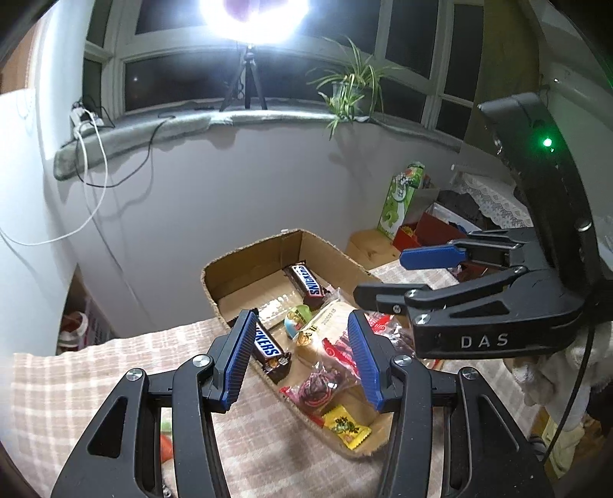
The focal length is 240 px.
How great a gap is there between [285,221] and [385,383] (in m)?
0.66

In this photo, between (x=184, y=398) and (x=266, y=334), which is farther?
(x=266, y=334)

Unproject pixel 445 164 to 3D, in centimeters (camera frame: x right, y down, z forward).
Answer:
(66.7, -42.1, 89.7)

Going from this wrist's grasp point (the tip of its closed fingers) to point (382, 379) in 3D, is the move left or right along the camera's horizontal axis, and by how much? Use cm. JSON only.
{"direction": "right", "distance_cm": 2.6}

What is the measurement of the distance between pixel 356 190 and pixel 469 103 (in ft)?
5.15

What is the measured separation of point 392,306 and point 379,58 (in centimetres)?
171.6

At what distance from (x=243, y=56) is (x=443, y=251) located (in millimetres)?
632

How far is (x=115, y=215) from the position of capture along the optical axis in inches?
17.48

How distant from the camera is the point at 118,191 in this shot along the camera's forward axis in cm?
41.6

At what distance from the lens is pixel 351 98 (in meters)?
0.48

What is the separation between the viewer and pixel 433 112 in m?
1.51

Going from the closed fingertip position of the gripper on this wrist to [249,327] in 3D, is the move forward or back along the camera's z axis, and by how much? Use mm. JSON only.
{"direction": "back", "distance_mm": 30}

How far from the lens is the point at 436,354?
0.243 ft

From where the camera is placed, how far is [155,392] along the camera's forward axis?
56mm

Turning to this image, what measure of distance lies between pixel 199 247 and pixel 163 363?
0.46 m

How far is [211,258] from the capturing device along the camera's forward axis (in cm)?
65.9

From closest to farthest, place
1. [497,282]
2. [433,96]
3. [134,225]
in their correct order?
[497,282] → [134,225] → [433,96]

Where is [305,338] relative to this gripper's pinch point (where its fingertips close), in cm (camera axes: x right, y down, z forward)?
(0.3, 4.8, 9.2)

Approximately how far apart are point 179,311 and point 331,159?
696mm

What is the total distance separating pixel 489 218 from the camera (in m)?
0.87

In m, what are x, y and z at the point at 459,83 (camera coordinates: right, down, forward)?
(1.322, -1.440, 1.248)

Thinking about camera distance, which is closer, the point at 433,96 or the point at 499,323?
the point at 499,323

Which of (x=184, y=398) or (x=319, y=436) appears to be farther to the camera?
(x=319, y=436)

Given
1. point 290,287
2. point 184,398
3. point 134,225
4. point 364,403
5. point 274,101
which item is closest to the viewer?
point 184,398

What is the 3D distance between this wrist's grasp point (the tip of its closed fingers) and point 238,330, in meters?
0.05

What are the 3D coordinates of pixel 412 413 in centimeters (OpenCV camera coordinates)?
(2.9, 4.2, 4.7)

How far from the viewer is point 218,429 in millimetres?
166
